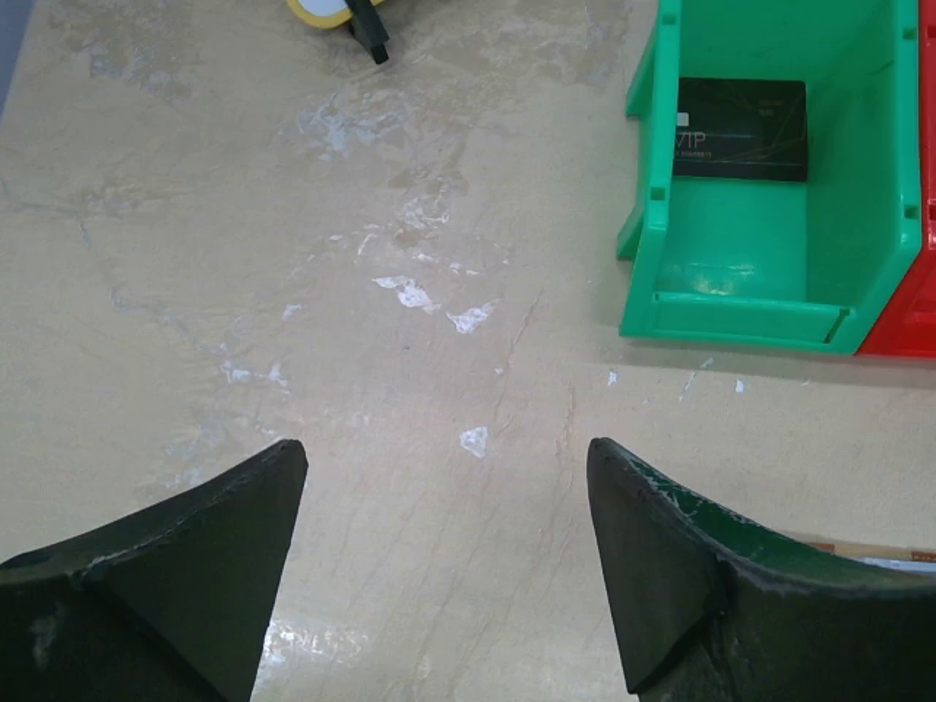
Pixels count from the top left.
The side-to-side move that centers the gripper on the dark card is 16.7 centimetres to the right.
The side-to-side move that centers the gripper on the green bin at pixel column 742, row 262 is 16.4 centimetres to the right.
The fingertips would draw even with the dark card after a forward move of 24.3 centimetres.
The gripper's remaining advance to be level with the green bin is 17.8 centimetres.
